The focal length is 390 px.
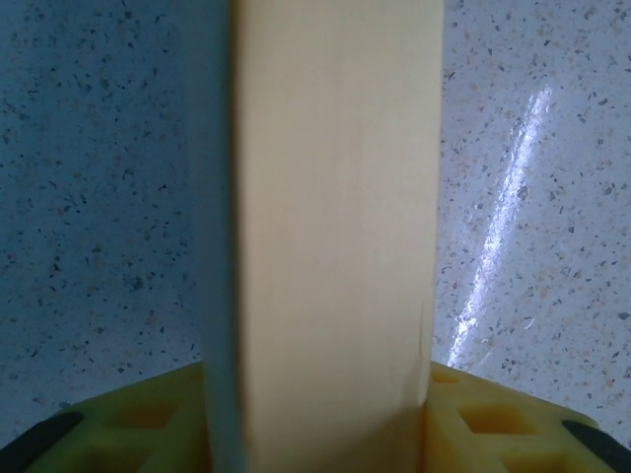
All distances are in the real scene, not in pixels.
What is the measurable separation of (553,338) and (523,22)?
140 mm

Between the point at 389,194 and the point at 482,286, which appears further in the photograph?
the point at 482,286

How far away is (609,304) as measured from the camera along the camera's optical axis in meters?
0.17

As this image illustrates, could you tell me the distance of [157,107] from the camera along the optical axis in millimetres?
158

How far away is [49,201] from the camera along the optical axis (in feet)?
0.52

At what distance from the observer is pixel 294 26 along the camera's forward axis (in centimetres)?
5.1

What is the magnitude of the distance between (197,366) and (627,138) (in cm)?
19.7

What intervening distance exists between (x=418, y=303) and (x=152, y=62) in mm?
151

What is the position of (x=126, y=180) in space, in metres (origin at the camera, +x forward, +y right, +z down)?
(0.160, -0.079, -0.023)

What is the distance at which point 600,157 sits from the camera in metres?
0.17

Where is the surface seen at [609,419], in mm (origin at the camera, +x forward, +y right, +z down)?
(181, 140, 87)

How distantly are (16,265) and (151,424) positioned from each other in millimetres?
135

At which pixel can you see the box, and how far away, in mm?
[335, 198], 55 mm

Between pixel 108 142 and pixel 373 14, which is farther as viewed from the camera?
pixel 108 142

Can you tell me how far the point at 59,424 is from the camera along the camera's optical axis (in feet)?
0.20

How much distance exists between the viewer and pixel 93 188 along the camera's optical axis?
0.16 metres

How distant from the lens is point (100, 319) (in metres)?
0.17
